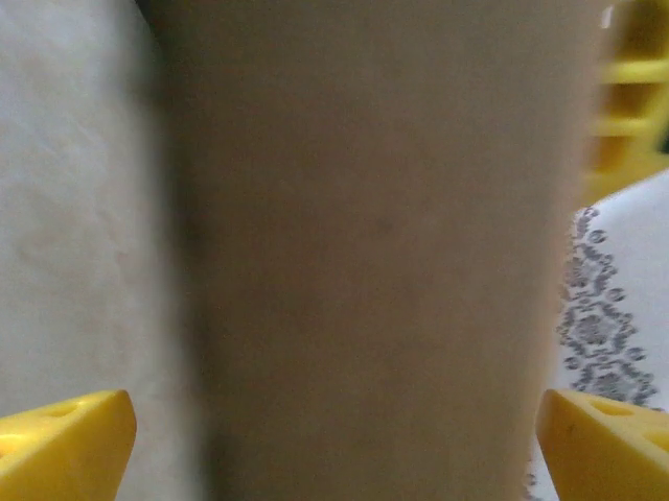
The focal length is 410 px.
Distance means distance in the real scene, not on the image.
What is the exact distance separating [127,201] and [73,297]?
0.204ft

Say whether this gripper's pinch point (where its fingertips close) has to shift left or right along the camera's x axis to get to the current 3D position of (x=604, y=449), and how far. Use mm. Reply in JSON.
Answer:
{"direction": "right", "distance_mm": 48}

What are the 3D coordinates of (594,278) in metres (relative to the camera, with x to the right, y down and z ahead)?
(0.260, 0.023, 0.409)

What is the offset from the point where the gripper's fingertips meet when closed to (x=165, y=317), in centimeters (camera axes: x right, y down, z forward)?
(-9.3, -0.1, 13.1)

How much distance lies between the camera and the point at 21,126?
187 mm

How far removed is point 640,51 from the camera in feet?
0.206

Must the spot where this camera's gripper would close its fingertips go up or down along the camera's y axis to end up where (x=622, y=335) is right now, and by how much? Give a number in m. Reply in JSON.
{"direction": "down", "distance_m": 0.044}

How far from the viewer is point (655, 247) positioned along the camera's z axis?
1.262 feet

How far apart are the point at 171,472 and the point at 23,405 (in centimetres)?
7.7

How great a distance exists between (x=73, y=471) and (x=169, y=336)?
0.156m

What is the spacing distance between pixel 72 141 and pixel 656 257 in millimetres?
477

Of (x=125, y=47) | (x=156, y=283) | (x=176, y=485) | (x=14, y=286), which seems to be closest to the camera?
(x=14, y=286)

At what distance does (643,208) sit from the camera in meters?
0.387

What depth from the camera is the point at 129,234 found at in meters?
0.219

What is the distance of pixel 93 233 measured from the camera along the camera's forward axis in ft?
0.664

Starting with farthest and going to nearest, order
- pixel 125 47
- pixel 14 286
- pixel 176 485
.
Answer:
pixel 125 47, pixel 176 485, pixel 14 286

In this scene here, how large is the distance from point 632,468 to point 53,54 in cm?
27.8

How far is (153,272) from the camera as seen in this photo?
0.742ft

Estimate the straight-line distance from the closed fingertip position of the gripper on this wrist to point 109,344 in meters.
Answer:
0.147

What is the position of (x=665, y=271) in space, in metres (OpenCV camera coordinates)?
(0.311, 0.016, 0.382)

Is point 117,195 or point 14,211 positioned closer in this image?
point 14,211

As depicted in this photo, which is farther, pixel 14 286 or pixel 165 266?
pixel 165 266

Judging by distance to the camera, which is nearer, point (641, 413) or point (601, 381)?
point (641, 413)

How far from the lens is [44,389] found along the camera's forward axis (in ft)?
0.543

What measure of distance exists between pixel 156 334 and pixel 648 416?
20.9 cm

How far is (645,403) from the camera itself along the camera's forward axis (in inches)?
15.56

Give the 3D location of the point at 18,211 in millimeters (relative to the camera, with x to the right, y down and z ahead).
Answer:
(-137, -19, 176)
